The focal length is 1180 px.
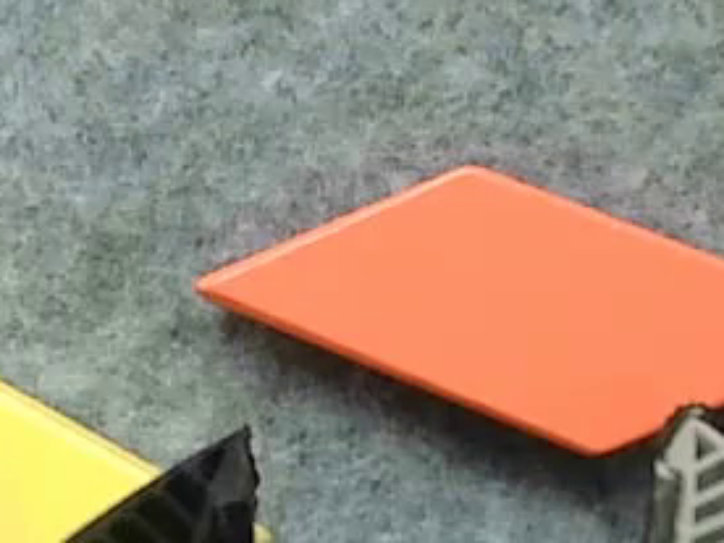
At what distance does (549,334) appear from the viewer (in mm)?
128

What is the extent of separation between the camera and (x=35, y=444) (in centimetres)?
13.0

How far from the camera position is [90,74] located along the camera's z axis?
0.145 m

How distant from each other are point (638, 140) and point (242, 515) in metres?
0.063

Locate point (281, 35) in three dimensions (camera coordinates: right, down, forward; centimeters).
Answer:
(-1.0, -2.9, 14.4)

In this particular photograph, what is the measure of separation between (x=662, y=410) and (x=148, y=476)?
0.056 metres

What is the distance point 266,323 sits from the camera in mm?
133

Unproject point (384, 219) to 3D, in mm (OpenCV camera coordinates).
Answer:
(2, -6, 131)

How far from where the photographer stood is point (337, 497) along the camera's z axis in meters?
0.136

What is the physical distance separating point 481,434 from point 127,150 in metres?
0.054

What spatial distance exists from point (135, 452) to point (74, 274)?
23 mm

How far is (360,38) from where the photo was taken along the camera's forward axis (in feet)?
0.469

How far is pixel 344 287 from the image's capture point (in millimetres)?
131

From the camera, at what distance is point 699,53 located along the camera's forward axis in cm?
13.9

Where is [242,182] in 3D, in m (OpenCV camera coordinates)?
(-0.014, -0.011, 0.142)

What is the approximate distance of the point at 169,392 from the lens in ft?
0.457

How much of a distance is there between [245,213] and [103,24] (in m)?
0.030
